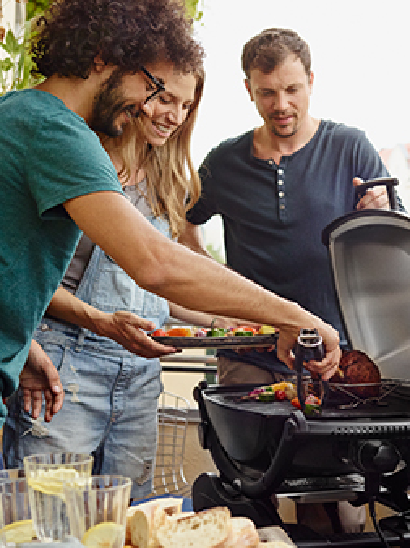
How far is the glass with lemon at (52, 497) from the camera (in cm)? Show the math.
Endpoints: (58, 452), (58, 540)
Physical span ~ 10.2 cm
Span in pixels = 540 - 452 = 88 px
Focal length ~ 750 px
Depth = focal length * physical span / span in pixels = 750 * 10.2 / 88 = 86.9 cm
